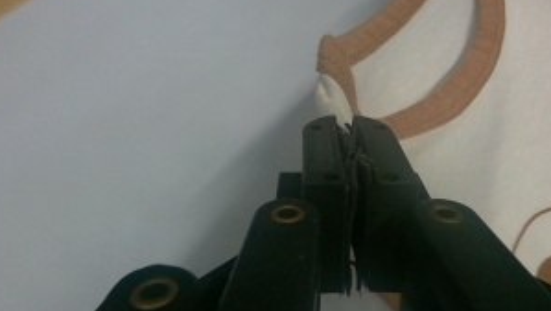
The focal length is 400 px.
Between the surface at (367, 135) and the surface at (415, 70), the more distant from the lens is the surface at (415, 70).
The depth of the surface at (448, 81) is 0.17 meters.
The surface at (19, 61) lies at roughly 0.24 meters from the camera.
